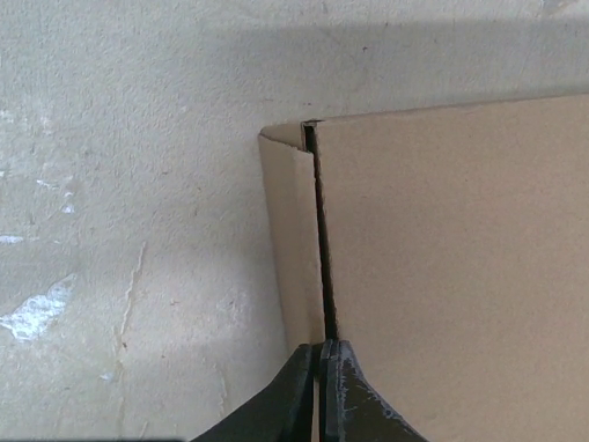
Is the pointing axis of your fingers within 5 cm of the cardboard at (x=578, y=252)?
no
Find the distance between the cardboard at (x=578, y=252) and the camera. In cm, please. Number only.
17.4
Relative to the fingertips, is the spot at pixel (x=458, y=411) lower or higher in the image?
lower
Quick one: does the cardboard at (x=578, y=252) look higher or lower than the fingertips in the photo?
higher
